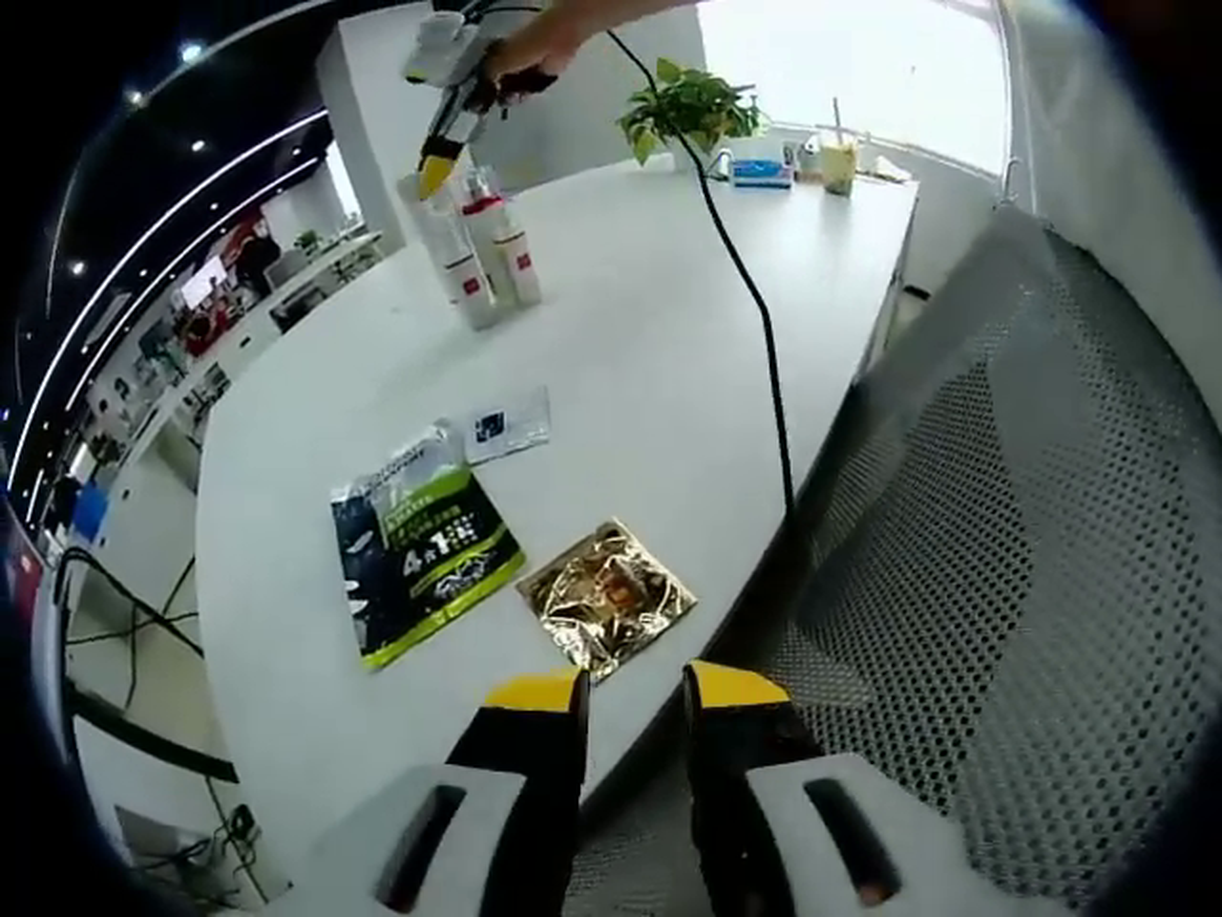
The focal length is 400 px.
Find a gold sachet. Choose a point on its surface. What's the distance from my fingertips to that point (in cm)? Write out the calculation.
Where the fingertips would meet: pixel (622, 639), depth ≈ 12.4 cm
Gold sachet: pixel (608, 597), depth ≈ 18.2 cm
Forward = object depth − fingertip depth = 18.2 − 12.4 = 5.8 cm
Right of the fingertips ≈ -0.8 cm
Down from the fingertips ≈ 0.2 cm
Distance = √(forward² + right² + down²) = √(5.8² + (-0.8)² + 0.2²) = 5.9 cm
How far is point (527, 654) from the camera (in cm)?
16.9
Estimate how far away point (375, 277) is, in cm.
73.0
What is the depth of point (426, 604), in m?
0.19
